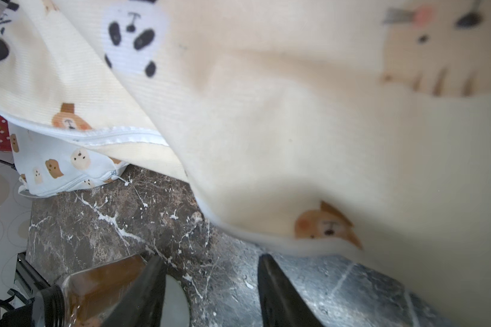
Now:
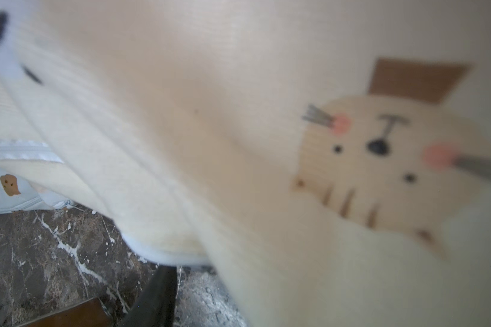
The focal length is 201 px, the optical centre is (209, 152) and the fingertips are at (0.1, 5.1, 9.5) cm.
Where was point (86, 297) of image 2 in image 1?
[128, 255]
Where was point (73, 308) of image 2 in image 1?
[118, 262]
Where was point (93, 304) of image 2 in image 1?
[134, 259]
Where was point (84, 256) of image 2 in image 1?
[122, 222]
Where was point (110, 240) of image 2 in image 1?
[143, 205]
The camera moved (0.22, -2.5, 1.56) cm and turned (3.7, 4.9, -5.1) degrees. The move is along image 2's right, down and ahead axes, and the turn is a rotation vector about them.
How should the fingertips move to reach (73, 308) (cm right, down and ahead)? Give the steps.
In image 1: (118, 262)
Lens distortion: small
Corrected for the turn = (118, 262) rotated by (-3.7, -4.9, 5.1) degrees = (81, 275)
Disparity in y = 275 − 308 = -33 px
Pixels from centre = 275 − 152 = 123 px
Depth = (focal length × move down − pixels from centre × move ahead) ÷ disparity = (201 × (-2.5) − 123 × 1.56) ÷ (-33) = (-502.5 − 191.88) ÷ (-33) = -694.38 ÷ (-33) = 21.0 cm
Right of the camera ≈ -14.3 cm
Down from the camera ≈ 15.3 cm
From the fingertips = (right, down, depth) − fingertips = (-14.3, 15.3, 21.0) − (0.1, 5.1, 9.5) = (-14.4, 10.2, 11.5) cm
Between the fingers? no
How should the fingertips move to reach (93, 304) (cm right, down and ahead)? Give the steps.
In image 1: (134, 259)
Lens distortion: small
Corrected for the turn = (134, 259) rotated by (-3.7, -4.9, 5.1) degrees = (100, 272)
Disparity in y = 272 − 304 = -32 px
Pixels from centre = 272 − 152 = 120 px
Depth = (focal length × move down − pixels from centre × move ahead) ÷ disparity = (201 × (-2.5) − 120 × 1.56) ÷ (-32) = (-502.5 − 187.2) ÷ (-32) = -689.7 ÷ (-32) = 21.6 cm
Right of the camera ≈ -12.6 cm
Down from the camera ≈ 15.4 cm
From the fingertips = (right, down, depth) − fingertips = (-12.6, 15.4, 21.6) − (0.1, 5.1, 9.5) = (-12.7, 10.3, 12.1) cm
Between the fingers? no
